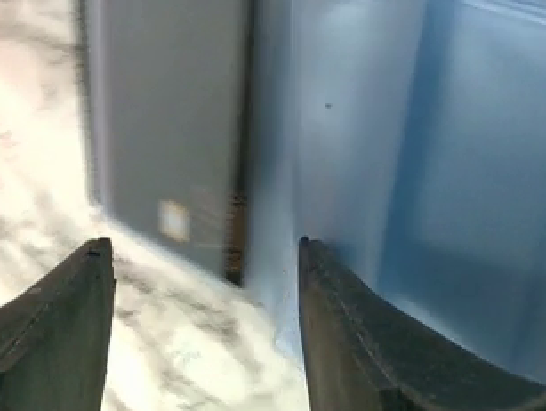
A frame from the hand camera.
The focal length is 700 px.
distance camera to the small pale chip ... 7.6 in
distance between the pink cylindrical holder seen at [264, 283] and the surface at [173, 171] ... not in this picture
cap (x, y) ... not found
closer to viewer the surface at [226, 408] vs the surface at [463, 221] ... the surface at [463, 221]
distance camera to the surface at [482, 276] ... 5.3 in
